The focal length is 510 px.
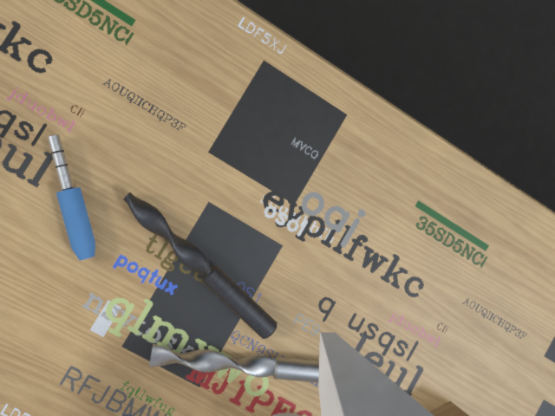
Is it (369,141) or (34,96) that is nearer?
(34,96)

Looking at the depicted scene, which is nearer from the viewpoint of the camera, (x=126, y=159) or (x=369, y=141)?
(x=126, y=159)

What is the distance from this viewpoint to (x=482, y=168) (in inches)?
12.59

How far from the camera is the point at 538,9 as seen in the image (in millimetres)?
681

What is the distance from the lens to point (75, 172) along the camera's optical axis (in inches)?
10.98

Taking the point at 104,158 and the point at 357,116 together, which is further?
the point at 357,116

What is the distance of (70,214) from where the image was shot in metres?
0.267

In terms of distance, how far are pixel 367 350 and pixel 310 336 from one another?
3.6 cm

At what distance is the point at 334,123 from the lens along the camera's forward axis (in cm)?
30.3

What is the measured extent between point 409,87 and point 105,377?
985mm

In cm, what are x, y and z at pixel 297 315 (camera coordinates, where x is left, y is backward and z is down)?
(-1.1, -30.2, 6.3)

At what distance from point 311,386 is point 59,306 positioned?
0.493 ft

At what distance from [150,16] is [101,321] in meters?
0.170

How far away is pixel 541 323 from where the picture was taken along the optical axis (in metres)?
0.329

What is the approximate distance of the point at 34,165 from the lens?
0.275 meters

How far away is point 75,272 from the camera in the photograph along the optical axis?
11.02 inches

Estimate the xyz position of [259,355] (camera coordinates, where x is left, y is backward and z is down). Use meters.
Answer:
(0.010, -0.293, 0.084)
